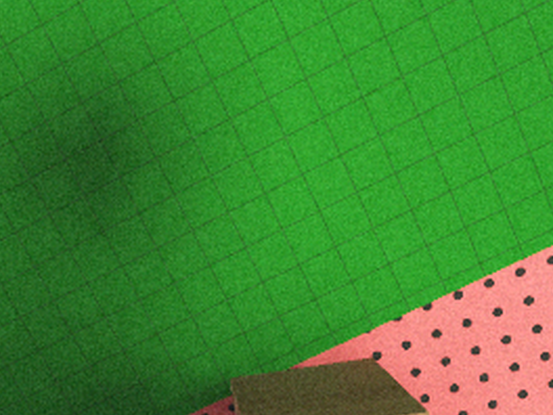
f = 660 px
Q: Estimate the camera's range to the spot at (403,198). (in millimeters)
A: Depth: 176 millimeters.
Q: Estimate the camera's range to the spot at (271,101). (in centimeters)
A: Somewhere near 16.8 centimeters.
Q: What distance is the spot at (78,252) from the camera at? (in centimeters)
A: 16.3 centimeters or so.
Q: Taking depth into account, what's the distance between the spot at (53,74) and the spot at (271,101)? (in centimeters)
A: It comes to 5.3 centimeters.
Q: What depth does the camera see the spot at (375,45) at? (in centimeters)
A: That's 17.1 centimeters.
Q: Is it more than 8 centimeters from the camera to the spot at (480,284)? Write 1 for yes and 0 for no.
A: 1
